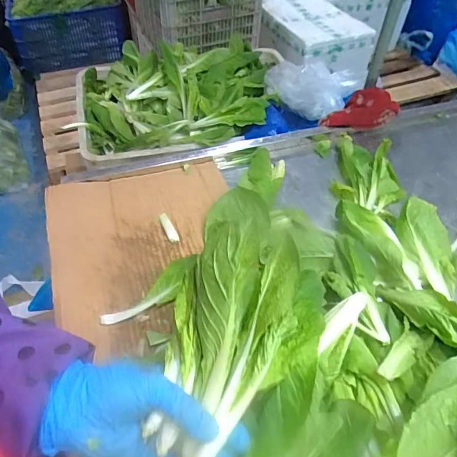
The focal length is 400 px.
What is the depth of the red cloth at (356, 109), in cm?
73.1
